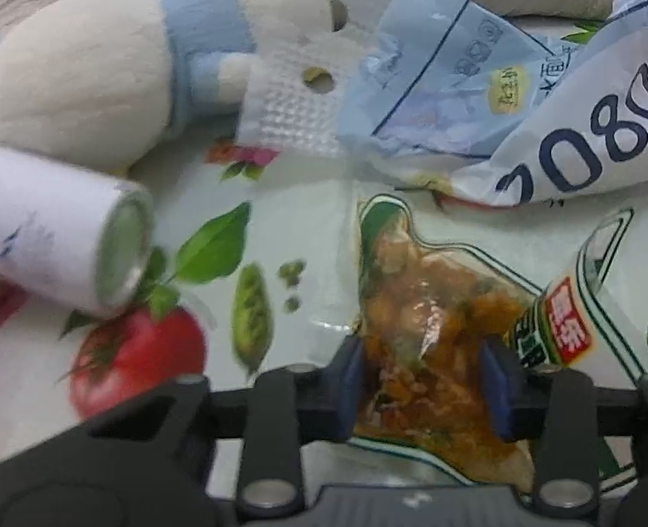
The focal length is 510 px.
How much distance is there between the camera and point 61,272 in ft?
0.634

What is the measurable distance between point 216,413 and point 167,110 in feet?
0.678

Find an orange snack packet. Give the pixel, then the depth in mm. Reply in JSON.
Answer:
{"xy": [432, 337], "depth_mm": 132}

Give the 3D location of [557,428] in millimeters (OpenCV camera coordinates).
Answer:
(35, 26, 70)

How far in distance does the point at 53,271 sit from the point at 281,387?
0.151 metres

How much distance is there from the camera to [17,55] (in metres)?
0.223

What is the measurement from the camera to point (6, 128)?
0.214 meters

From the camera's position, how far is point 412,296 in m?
0.141

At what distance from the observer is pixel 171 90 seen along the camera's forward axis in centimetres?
25.0

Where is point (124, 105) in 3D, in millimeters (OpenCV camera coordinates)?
(-100, -74, 227)

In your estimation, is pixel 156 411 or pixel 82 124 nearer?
pixel 156 411

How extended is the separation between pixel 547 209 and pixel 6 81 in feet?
0.931

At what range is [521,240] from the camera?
208 mm

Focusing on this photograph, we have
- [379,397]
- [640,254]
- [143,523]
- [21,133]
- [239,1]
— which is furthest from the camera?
[239,1]

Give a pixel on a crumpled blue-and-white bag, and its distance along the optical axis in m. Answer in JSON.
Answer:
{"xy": [555, 111], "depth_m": 0.184}

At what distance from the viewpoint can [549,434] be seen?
0.068 metres

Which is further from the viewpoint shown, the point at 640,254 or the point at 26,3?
the point at 26,3

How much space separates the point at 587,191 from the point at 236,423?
178mm

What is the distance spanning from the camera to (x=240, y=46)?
254mm
